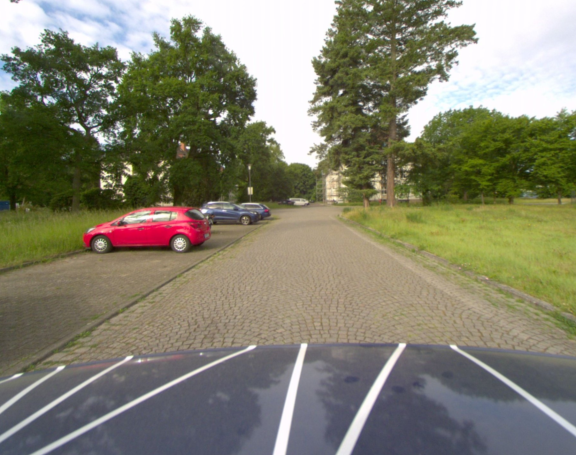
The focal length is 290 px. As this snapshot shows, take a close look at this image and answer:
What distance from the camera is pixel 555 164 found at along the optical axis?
28572mm

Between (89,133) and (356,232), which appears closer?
(356,232)

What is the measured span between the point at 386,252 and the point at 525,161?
30934mm

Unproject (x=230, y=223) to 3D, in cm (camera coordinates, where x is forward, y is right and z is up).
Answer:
(1998, -381, 35)

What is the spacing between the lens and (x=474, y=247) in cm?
815

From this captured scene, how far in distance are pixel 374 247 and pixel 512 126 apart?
32.7 m

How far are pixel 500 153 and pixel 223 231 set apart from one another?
33.9 meters

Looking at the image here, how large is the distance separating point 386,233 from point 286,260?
6.17m

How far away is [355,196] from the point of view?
58.3 meters

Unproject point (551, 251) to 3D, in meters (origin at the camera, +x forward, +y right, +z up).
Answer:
(7.56, 7.15, -0.65)

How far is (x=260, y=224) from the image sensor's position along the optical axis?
21.2 meters

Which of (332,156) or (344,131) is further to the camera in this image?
(332,156)

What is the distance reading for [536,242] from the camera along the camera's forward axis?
920 cm

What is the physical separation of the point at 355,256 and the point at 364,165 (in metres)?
23.4

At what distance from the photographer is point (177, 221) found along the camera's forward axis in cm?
954

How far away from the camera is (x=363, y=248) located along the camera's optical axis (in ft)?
32.0

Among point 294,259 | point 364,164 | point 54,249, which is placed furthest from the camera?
point 364,164

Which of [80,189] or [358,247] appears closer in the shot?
[358,247]

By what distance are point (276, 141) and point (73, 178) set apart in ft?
170

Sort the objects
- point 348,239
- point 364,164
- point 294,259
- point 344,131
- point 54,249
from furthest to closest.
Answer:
point 364,164 > point 344,131 > point 348,239 > point 54,249 > point 294,259

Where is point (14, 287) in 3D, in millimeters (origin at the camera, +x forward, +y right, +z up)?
(6756, -5816, -1241)

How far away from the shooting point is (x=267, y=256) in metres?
8.95

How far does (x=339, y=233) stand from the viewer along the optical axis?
14.1 m
